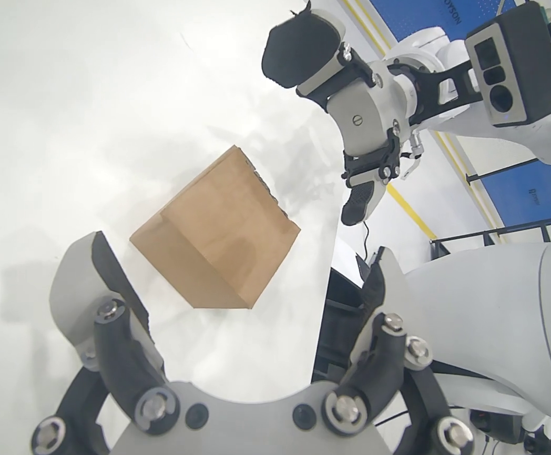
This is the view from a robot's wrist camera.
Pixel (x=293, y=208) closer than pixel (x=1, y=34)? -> no
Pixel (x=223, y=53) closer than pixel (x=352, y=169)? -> no
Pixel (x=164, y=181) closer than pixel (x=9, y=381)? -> no
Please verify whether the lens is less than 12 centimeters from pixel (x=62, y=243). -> no
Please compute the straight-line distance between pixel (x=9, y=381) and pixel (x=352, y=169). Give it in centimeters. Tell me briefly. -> I'd say 28.3 centimeters.
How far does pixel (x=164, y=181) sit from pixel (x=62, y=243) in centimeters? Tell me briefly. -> Roughly 9.4 centimeters in a straight line.
